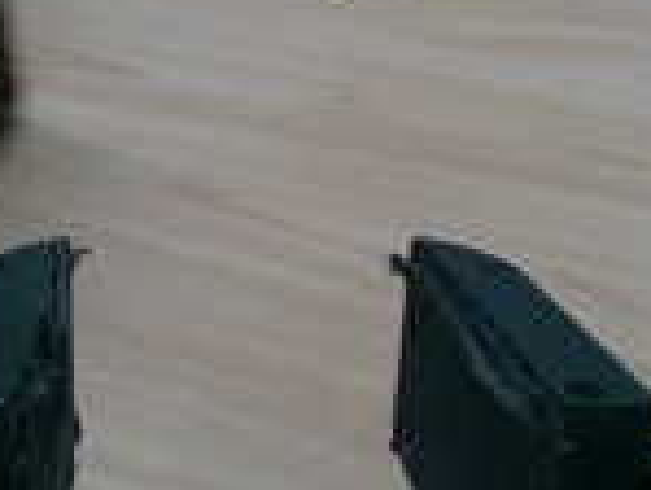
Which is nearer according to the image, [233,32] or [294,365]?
[294,365]

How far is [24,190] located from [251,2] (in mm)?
134

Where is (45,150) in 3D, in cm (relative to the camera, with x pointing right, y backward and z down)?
(-9.5, -31.3, -3.2)

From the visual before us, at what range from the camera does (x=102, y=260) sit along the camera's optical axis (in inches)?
11.01

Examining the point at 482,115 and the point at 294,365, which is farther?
the point at 482,115

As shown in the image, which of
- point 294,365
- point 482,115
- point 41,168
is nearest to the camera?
point 294,365

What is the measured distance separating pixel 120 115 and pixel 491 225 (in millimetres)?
130

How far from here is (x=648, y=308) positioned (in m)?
0.28

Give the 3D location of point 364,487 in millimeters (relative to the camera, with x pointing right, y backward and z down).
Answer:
(9, -235, 59)

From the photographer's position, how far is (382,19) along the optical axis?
37.7cm

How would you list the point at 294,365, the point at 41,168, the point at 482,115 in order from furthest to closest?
the point at 482,115 → the point at 41,168 → the point at 294,365

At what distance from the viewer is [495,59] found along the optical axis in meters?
0.36

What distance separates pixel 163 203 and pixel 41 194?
40 mm

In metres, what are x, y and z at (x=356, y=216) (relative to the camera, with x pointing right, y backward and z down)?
(0.008, -0.300, -0.009)

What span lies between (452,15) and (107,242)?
0.17 metres

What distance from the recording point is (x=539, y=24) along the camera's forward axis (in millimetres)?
378

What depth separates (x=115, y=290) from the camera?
272 mm

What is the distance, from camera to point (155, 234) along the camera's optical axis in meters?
0.29

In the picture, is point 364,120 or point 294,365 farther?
point 364,120

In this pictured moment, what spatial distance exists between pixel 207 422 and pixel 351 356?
0.04 m

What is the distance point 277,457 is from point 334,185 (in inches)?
4.02

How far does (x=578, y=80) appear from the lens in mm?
355

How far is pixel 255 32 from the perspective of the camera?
0.37 meters
